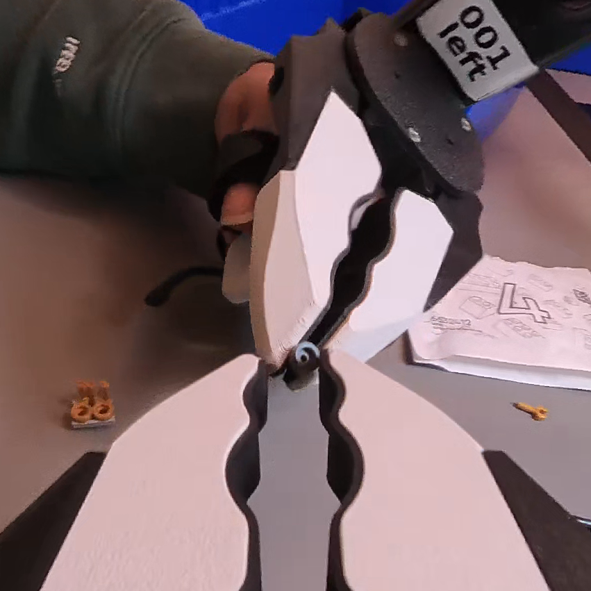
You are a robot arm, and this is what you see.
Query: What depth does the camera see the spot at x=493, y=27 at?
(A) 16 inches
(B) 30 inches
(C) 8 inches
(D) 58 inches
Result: C
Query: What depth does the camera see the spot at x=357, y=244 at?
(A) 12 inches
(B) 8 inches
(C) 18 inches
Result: B
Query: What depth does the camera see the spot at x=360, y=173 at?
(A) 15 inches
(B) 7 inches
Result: B
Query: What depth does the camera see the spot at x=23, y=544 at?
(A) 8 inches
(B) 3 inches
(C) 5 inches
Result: B
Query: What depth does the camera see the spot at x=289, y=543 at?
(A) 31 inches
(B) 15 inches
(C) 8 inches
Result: C
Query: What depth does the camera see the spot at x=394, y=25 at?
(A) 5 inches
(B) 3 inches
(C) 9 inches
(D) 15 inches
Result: C
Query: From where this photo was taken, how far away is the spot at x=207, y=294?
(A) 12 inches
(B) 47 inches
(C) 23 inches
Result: A
